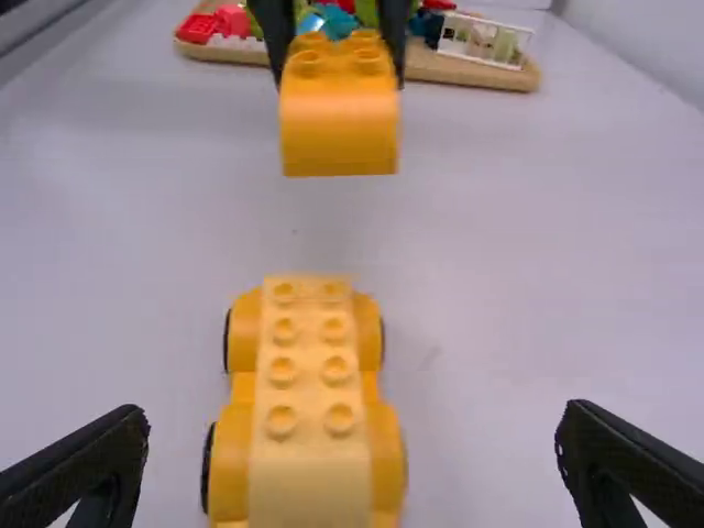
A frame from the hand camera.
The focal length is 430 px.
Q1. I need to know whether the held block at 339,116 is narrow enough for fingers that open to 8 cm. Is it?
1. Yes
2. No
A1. 1

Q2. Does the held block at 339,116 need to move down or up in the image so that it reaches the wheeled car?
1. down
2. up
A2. 1

